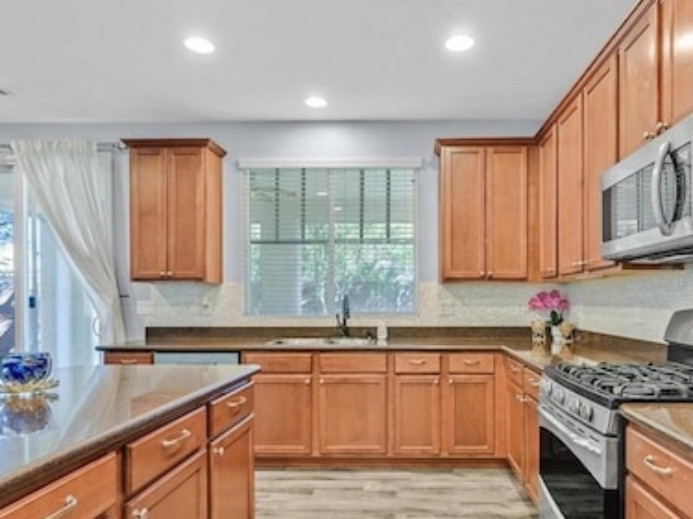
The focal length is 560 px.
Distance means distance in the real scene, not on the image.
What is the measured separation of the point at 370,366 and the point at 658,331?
196cm

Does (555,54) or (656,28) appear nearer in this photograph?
(656,28)

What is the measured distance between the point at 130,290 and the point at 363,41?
2.95 metres

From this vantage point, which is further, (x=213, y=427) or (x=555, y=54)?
(x=555, y=54)

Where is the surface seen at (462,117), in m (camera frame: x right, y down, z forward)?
(0.97, -1.16, 4.65)

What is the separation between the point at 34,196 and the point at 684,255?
4899mm

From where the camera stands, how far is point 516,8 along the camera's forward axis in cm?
288

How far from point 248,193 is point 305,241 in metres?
0.62

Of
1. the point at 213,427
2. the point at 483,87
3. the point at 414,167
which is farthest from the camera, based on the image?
the point at 414,167

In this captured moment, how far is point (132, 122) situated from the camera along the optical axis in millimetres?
5027

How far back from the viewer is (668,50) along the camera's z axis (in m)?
2.14

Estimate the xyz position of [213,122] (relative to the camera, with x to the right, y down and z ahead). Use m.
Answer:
(-1.09, -1.13, 4.96)

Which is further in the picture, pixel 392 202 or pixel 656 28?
pixel 392 202

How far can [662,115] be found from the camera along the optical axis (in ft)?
7.08

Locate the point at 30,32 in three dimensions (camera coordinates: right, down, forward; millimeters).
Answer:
(-1723, -1240, 3403)

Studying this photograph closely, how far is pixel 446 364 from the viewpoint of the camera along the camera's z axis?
4005 mm

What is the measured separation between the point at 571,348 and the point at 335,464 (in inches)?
75.2

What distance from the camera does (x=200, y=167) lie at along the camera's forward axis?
15.0ft

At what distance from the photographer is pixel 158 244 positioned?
15.1 feet

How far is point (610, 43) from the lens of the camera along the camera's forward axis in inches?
108

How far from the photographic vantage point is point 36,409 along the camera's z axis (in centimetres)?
173

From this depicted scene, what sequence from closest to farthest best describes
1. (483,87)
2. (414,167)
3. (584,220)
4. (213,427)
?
(213,427)
(584,220)
(483,87)
(414,167)

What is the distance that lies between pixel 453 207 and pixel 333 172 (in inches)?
43.3
